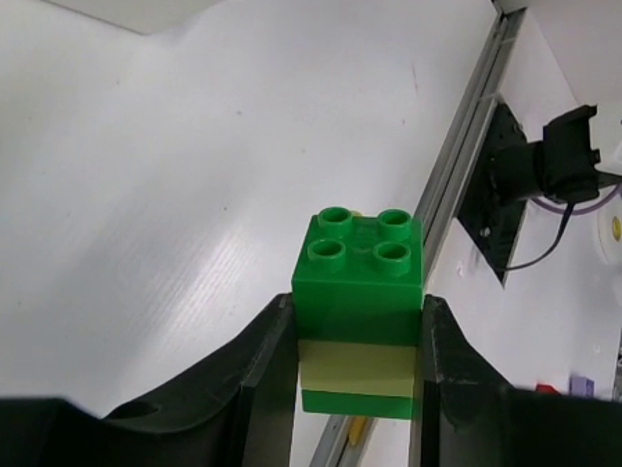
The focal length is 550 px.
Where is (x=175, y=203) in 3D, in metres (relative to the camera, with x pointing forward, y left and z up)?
(0.358, 0.086, 0.019)

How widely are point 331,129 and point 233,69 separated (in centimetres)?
10.0

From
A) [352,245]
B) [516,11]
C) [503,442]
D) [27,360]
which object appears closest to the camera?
[503,442]

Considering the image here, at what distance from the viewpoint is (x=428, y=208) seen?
0.544 m

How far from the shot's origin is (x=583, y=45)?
0.749m

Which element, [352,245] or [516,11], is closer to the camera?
[352,245]

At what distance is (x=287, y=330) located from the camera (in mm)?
122

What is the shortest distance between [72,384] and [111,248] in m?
0.078

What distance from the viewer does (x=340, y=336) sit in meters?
0.140

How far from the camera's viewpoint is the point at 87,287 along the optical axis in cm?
31.5

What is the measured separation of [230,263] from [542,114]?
0.552 meters

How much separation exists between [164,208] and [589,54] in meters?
0.683

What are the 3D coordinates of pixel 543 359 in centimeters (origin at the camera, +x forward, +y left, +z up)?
(67.4, -30.1, -16.3)

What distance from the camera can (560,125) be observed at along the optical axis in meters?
0.541

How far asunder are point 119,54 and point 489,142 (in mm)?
423

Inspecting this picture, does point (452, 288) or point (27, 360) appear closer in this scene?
point (27, 360)

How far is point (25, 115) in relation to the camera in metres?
0.306

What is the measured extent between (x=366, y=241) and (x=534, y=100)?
673 millimetres

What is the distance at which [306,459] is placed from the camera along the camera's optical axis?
0.401m

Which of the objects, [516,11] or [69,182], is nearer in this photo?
[69,182]

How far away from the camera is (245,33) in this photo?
1.356 ft

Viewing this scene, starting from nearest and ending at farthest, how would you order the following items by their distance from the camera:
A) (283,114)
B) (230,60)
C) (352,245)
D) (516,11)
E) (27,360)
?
(352,245) → (27,360) → (230,60) → (283,114) → (516,11)

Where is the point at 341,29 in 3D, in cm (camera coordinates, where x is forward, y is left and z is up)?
(48.6, -2.8, 18.0)
